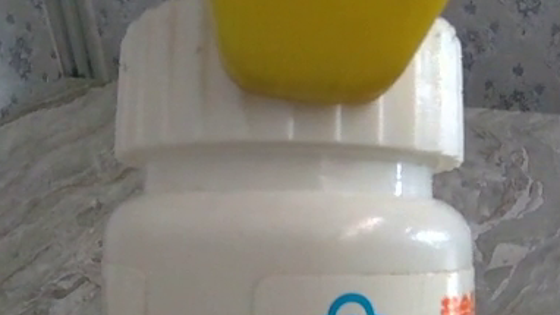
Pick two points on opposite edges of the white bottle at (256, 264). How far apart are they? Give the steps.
True span ≈ 4.0 cm
Edges: (104, 264), (471, 264)
Span in the image = 471 - 104 = 367 px
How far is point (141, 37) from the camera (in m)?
0.062
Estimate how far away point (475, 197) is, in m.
0.452
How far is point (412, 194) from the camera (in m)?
0.062
